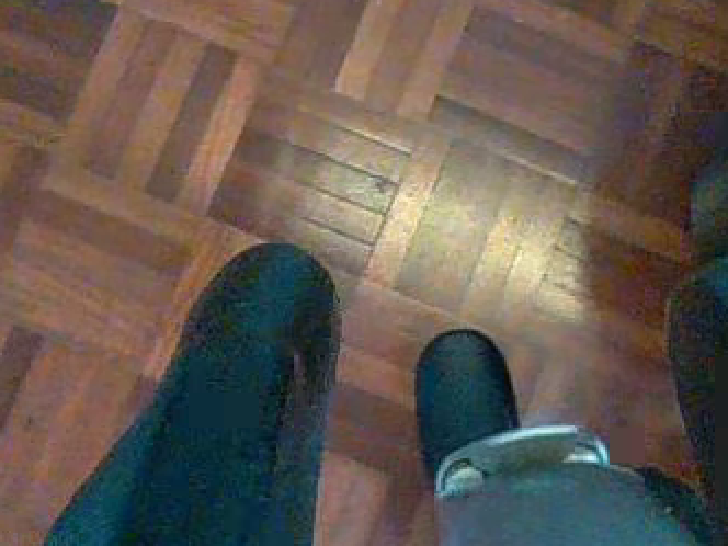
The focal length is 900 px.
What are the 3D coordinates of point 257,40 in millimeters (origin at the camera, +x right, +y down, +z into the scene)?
(-80, -177, 680)

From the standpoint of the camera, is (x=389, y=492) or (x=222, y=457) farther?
(x=389, y=492)

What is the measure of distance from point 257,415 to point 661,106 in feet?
2.130

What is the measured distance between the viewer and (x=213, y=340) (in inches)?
3.18

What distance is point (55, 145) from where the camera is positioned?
2.246 feet

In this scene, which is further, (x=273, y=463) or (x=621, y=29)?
(x=621, y=29)

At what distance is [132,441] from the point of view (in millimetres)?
69

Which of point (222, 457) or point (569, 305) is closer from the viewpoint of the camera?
point (222, 457)

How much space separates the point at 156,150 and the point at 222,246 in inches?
3.49

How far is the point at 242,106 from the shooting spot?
2.222ft

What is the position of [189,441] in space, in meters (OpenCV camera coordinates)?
(-0.013, 0.012, 0.067)

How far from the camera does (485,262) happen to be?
0.660 m

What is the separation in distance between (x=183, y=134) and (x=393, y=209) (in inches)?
6.60

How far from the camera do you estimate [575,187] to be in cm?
66.0

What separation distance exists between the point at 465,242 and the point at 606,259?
0.106 m

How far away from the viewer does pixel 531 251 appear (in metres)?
0.658

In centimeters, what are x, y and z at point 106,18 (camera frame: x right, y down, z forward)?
(-19.5, -19.4, 68.8)

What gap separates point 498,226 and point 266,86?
20.5 centimetres

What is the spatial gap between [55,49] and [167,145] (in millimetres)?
114

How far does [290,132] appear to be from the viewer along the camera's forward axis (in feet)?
2.211

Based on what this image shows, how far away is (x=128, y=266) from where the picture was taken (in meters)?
0.675
